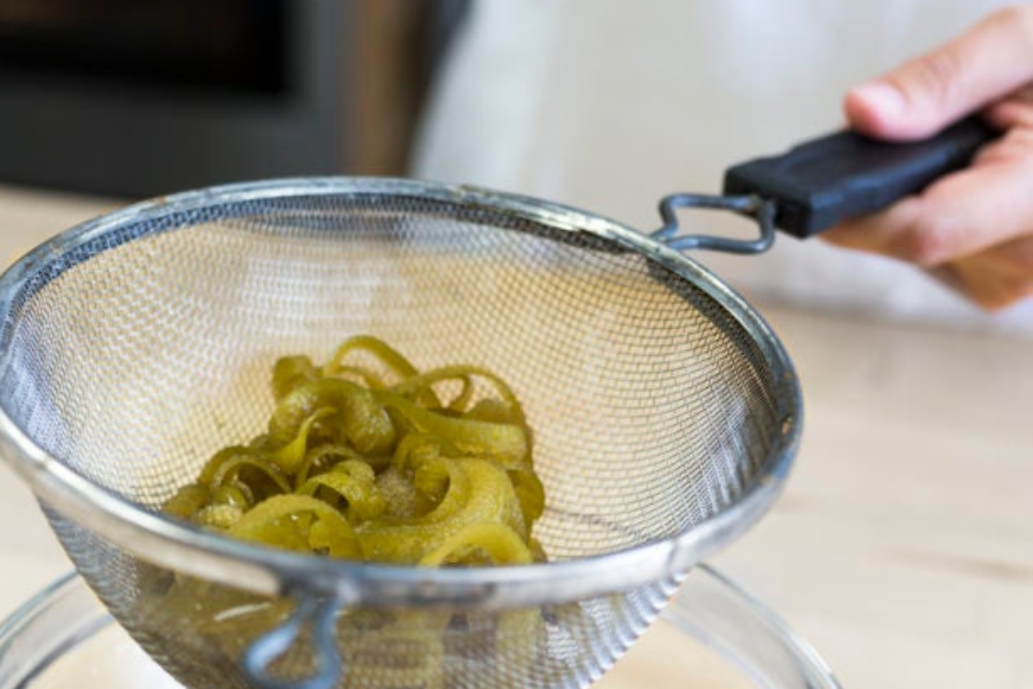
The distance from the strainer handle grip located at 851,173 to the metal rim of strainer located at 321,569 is 8.7 inches.
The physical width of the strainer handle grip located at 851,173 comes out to 0.8 inches.
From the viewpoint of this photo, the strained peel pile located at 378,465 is 22.6 inches away.
